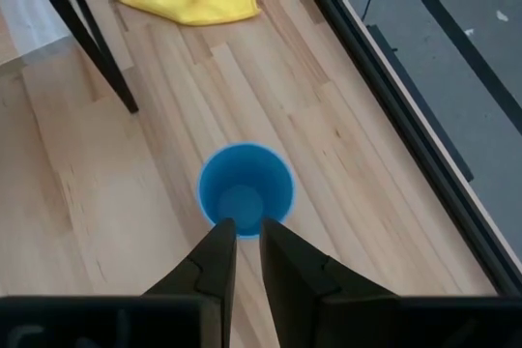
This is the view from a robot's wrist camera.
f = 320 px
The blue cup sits 0.249 m from the gripper's fingertips.
